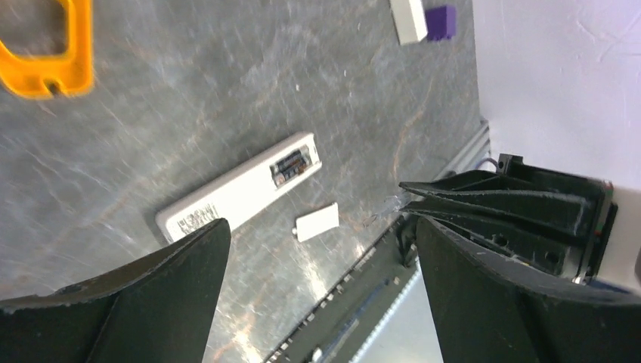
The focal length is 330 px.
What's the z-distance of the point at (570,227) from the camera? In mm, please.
198
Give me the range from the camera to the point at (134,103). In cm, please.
20.9
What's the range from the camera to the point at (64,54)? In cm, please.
17.9
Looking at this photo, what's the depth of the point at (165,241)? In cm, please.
23.3
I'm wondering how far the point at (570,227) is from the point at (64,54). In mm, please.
311
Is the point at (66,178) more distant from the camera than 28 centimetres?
No.
